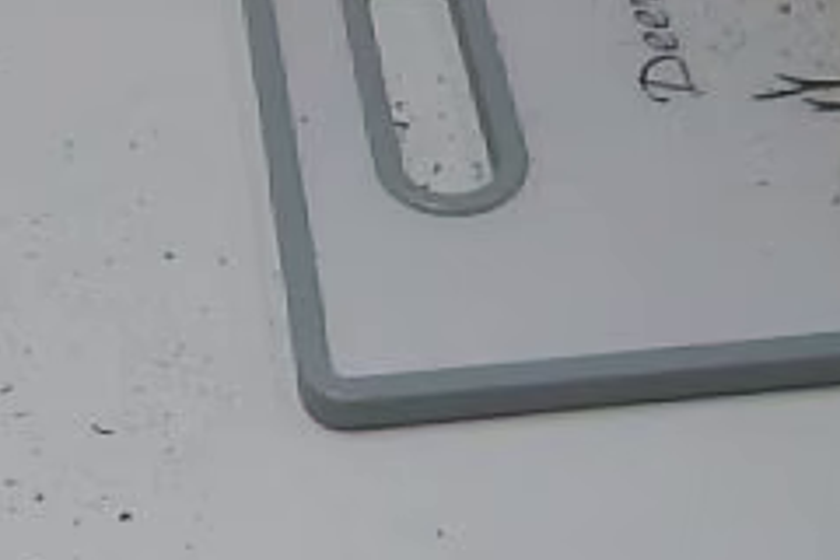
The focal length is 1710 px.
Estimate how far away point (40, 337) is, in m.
0.431
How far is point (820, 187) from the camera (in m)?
0.442
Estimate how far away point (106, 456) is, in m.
0.407
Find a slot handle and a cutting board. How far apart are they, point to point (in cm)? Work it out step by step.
Slot handle: pixel (432, 78), depth ≈ 47.8 cm
Cutting board: pixel (775, 358), depth ≈ 40.9 cm
Gap across the image ≈ 10.7 cm
Depth gap = 47.8 − 40.9 = 6.9 cm
Total distance = √(gap across the image² + depth gap²) = √(10.7² + 6.9²) = 12.7 cm
